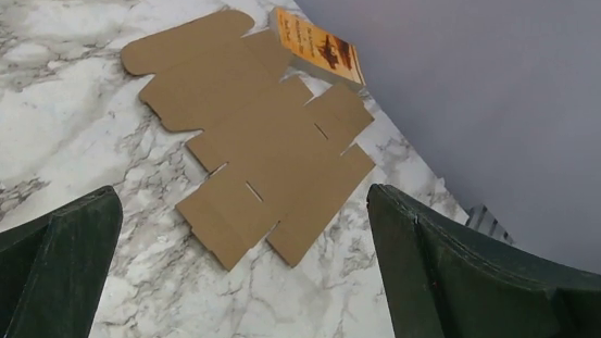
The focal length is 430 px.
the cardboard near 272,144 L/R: right
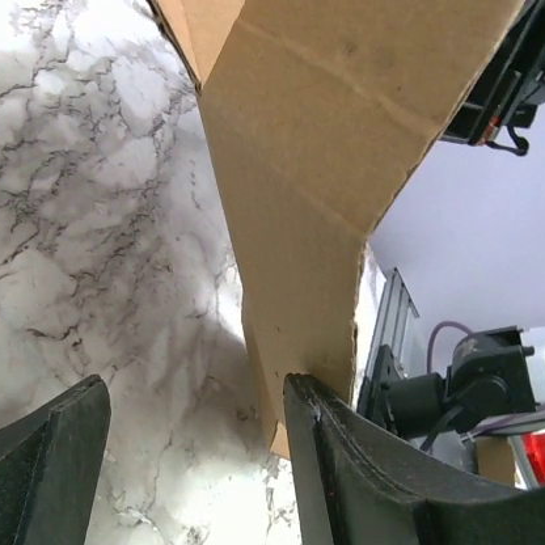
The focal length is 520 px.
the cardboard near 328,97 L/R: right
